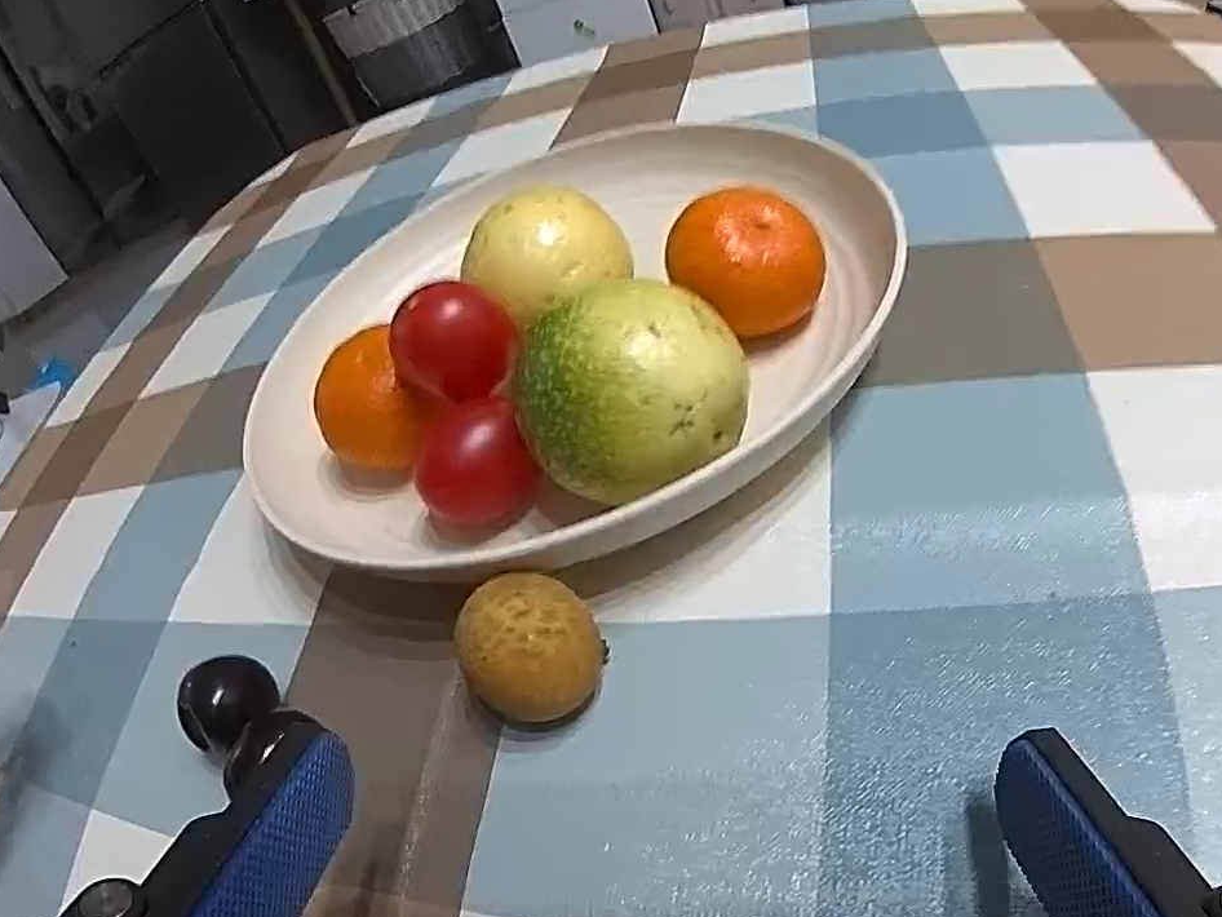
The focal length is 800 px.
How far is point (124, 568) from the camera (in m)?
0.236
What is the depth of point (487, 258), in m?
0.192
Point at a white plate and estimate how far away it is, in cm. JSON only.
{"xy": [646, 173], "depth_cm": 26.8}
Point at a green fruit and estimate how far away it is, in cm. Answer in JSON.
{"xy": [632, 384], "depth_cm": 14.5}
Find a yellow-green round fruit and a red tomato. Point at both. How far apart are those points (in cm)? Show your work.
Yellow-green round fruit: at (531, 651), depth ~ 13.9 cm
Red tomato: at (452, 336), depth ~ 17.4 cm
Gap in the image plane ~ 7.0 cm
Depth gap = 17.4 - 13.9 = 3.5 cm
Straight-line distance = sqrt(gap in the image plane**2 + depth gap**2) = sqrt(7.0**2 + 3.5**2) = 7.8 cm
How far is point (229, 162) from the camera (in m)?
1.837
